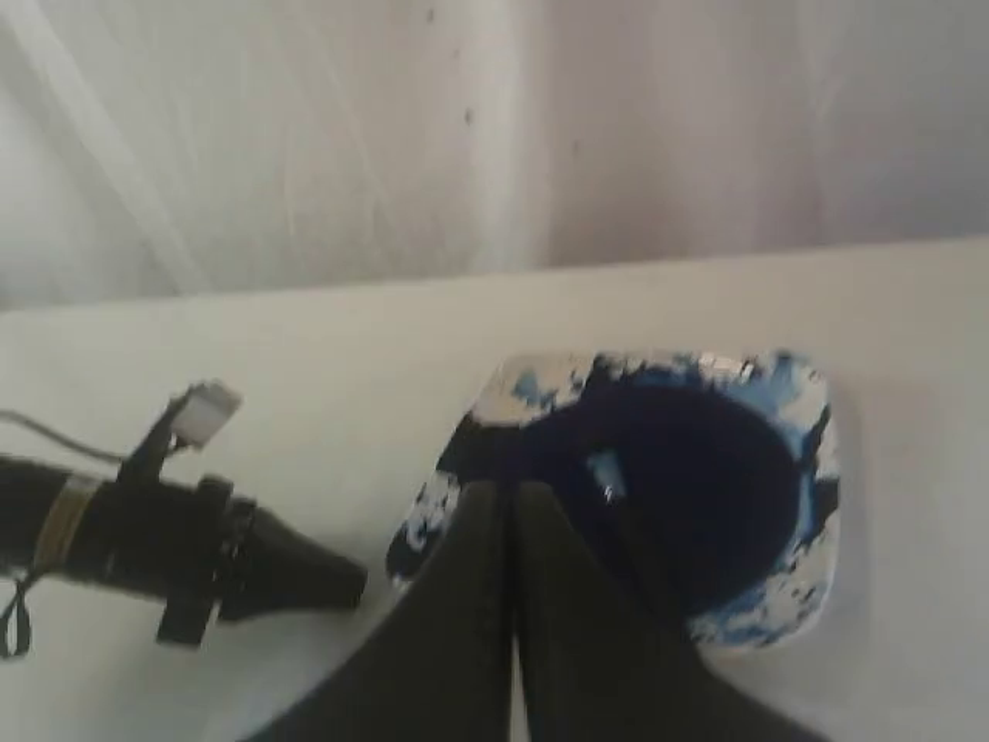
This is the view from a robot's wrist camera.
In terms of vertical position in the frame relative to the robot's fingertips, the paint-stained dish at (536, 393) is further up.
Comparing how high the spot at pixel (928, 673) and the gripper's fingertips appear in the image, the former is lower.
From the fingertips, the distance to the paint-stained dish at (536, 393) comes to 43 centimetres.
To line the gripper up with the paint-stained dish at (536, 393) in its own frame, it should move 4 centimetres to the right and 16 centimetres down.
